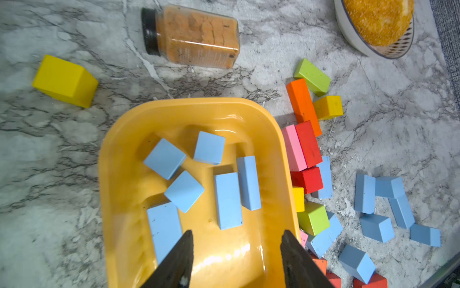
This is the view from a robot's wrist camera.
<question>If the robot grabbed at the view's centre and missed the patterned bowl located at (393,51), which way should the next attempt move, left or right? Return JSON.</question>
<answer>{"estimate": "right"}</answer>
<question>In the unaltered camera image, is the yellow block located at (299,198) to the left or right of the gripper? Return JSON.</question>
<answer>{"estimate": "right"}</answer>
